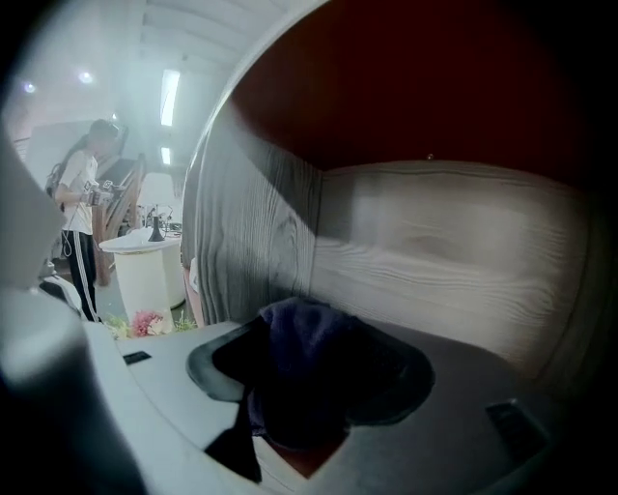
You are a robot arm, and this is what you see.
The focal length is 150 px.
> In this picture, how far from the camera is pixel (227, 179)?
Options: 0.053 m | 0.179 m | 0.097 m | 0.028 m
0.097 m
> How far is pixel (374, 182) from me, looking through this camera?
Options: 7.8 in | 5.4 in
5.4 in
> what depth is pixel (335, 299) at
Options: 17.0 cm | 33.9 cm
17.0 cm
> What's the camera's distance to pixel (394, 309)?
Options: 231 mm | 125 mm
125 mm
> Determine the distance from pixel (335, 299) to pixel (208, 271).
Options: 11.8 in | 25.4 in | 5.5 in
5.5 in
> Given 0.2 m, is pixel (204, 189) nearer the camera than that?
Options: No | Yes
Yes
